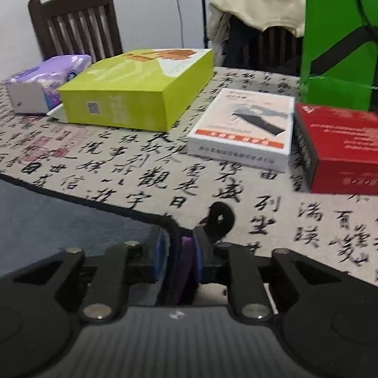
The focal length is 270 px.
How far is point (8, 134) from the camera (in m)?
0.351
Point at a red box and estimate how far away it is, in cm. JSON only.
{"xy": [354, 150], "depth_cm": 19.4}
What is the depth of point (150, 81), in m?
0.296
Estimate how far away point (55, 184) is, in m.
0.244
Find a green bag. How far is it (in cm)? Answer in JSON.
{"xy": [361, 16], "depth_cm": 22.7}
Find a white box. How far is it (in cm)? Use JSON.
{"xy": [245, 132], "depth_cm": 25.0}
